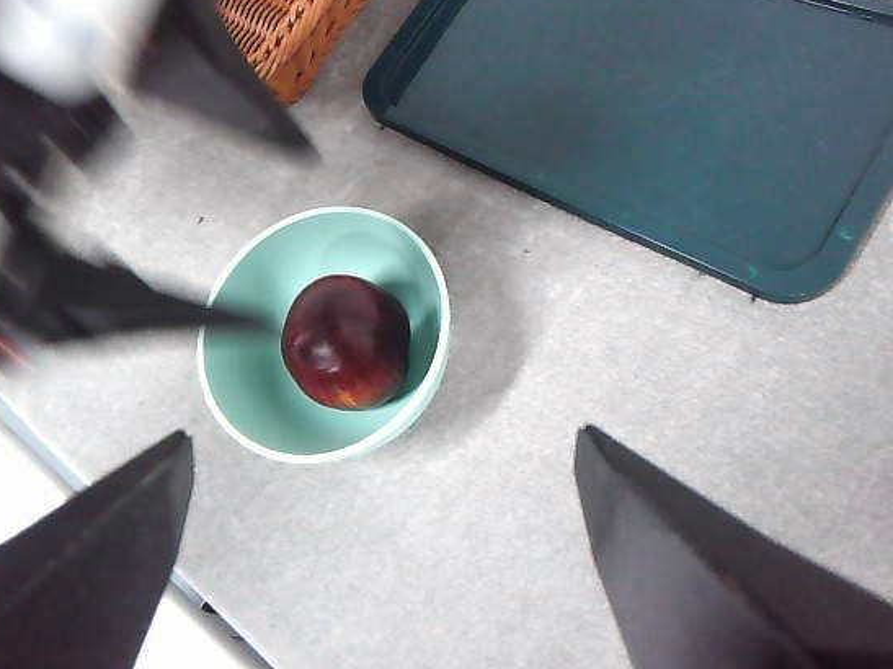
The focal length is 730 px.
[request] Distance the end effector must still advance to draw even with the plum? A rough figure will do. Say it as you would aloud.
[reply] Seventeen centimetres.
[request] In the image from the wrist camera, what shift lines the gripper up on the tray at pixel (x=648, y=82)? A rough figure will do. Say it as you would aloud.
[reply] Right fourteen centimetres, up three centimetres.
[request] distance left right from fingers to the bowl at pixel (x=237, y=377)? A rough figure will do. Say it as you would aloud.
[reply] Left seven centimetres.
[request] find the forward offset of the tray from the fingertips along the gripper's axis
A rough figure will do. Say it as you would aloud.
[reply] Twenty-nine centimetres.
[request] is the plum on the gripper's right side
[reply] No.
